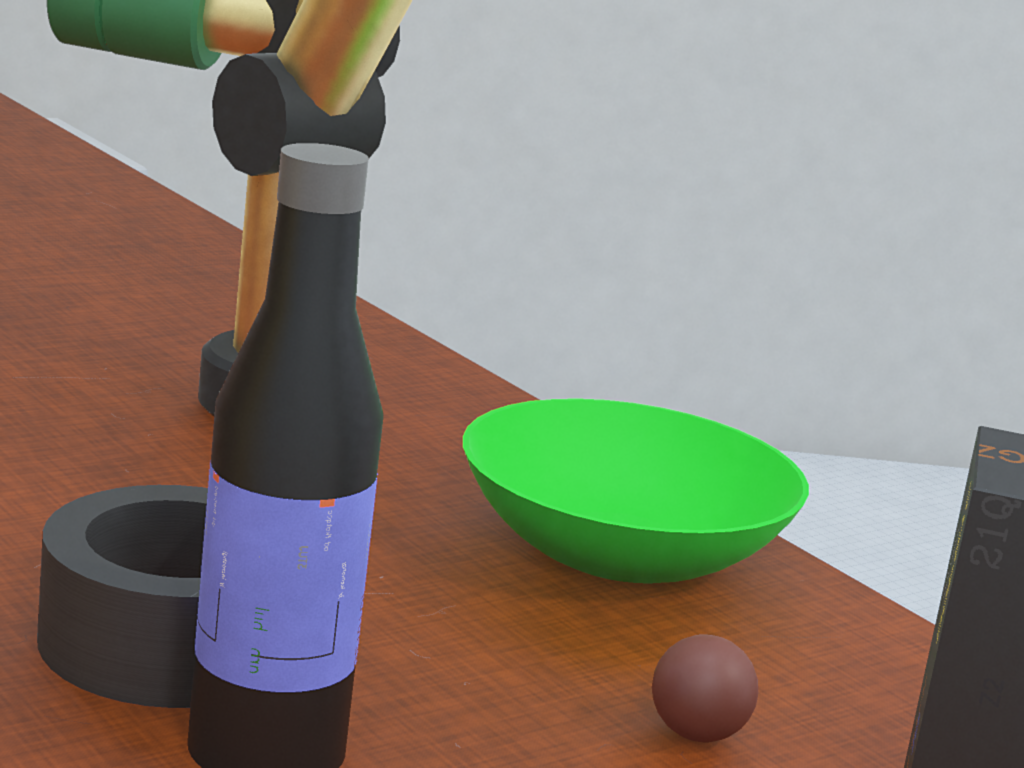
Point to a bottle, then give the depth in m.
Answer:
(291, 492), 0.678 m

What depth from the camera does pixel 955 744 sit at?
0.637m

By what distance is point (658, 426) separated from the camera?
102.5 centimetres

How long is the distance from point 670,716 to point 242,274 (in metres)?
0.394

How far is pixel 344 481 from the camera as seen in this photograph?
0.684 metres

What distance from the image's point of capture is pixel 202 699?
71.7cm

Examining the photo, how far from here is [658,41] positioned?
3412 mm

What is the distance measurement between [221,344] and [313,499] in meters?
0.407

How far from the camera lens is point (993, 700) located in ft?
2.065

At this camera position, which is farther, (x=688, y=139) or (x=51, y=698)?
(x=688, y=139)

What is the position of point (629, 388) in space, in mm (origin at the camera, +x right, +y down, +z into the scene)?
(218, 8, 3625)

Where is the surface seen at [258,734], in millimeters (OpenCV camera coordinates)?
(-92, 127, 708)

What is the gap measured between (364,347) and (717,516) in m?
0.346

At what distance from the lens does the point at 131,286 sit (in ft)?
4.152

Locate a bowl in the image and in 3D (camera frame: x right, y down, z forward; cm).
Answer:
[632,486], at (6.2, 5.3, 101.3)

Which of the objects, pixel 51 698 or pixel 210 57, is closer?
pixel 51 698

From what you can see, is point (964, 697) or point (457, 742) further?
point (457, 742)

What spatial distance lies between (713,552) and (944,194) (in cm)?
277.2

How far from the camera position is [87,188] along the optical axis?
58.34 inches
